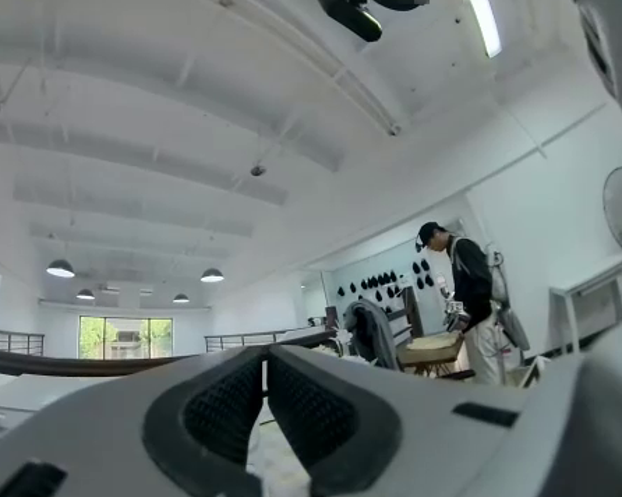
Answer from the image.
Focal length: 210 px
Guess how far the point at (395,251) is from the lens.
=> 4.78 m
Tell me how far it is between the point at (395,251) and the point at (120,341).
=> 7.43 m
Give the 3D distance separating the point at (328,232) and the point at (274,296).
=> 2.10 m
